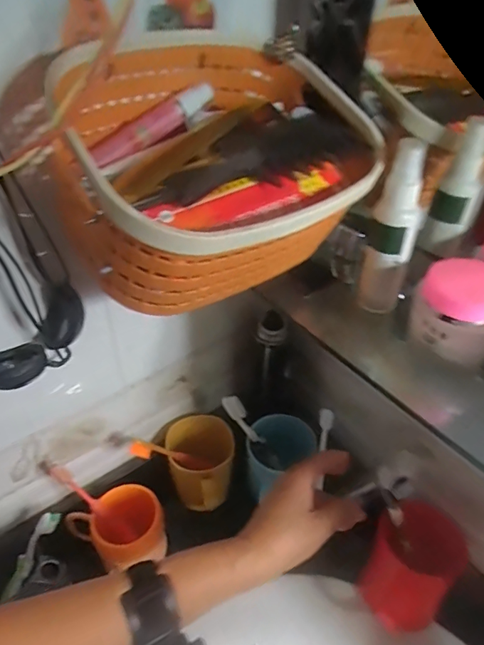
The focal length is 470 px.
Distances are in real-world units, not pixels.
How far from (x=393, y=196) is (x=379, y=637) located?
0.447m

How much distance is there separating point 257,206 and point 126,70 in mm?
143

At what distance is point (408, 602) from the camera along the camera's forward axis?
0.448 m

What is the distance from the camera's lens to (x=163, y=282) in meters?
0.281

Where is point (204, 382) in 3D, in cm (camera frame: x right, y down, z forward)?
(-4.8, 7.8, 61.2)

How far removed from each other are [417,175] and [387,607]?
1.295 ft

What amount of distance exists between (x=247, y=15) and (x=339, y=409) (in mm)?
424

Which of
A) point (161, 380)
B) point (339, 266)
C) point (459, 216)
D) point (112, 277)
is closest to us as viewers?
point (112, 277)

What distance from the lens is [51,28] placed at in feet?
1.023

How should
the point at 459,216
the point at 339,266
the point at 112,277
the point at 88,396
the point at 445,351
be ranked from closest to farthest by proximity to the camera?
1. the point at 112,277
2. the point at 445,351
3. the point at 459,216
4. the point at 339,266
5. the point at 88,396

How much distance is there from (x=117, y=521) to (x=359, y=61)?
506mm

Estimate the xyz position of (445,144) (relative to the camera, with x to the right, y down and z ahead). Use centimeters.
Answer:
(15.8, -13.8, 36.6)

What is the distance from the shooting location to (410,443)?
515 mm

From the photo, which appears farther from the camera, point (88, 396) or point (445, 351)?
point (88, 396)

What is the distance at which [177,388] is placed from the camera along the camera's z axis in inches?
23.05

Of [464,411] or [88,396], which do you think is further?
[88,396]

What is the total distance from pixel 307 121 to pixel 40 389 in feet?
1.116

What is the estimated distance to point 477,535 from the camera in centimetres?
46.1

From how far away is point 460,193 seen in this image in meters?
0.361

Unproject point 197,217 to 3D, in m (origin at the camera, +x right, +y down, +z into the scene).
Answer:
(-0.026, -0.062, 0.280)

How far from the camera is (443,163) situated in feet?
1.245

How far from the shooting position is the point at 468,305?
0.307 metres

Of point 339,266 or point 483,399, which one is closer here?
point 483,399
